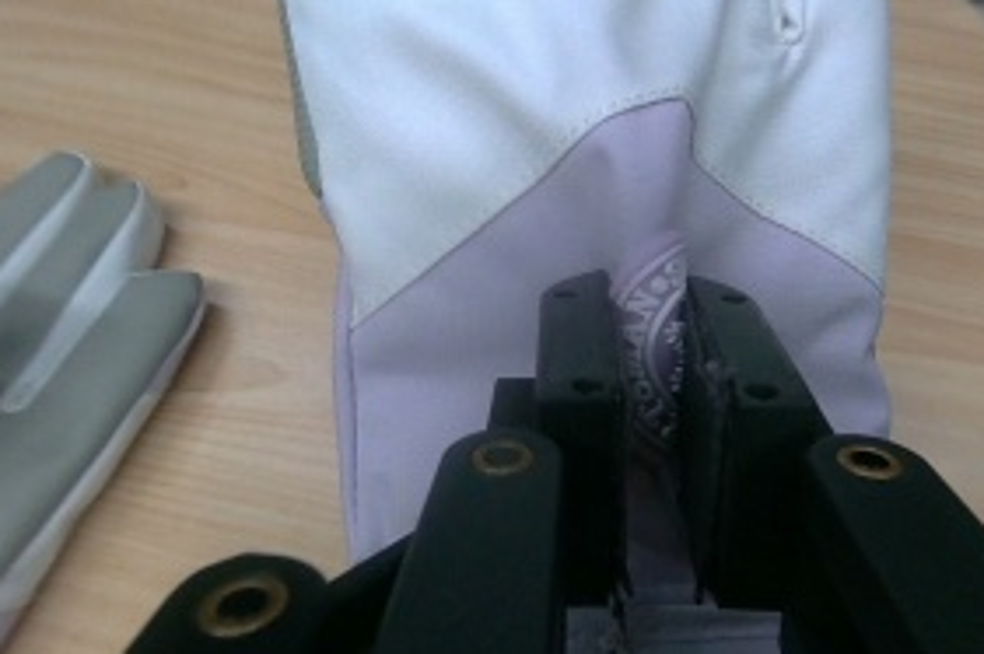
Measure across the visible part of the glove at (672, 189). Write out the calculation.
Real span ≈ 8.8 cm
Opposite edges: (336, 220), (887, 170)
Span in pixels = √((887 - 336)² + (220 - 170)²) = 553 px
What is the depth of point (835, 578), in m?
0.06
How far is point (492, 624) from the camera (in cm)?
5.1
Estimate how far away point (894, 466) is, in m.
0.07
